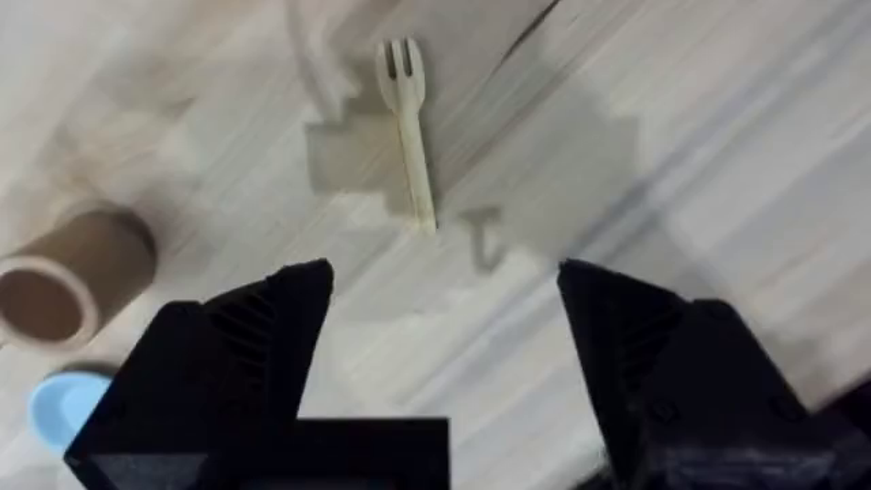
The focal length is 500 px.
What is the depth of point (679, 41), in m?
0.271
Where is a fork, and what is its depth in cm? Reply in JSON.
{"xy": [398, 59], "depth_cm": 26.5}
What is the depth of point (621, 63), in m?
0.273
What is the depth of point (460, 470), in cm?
38.3
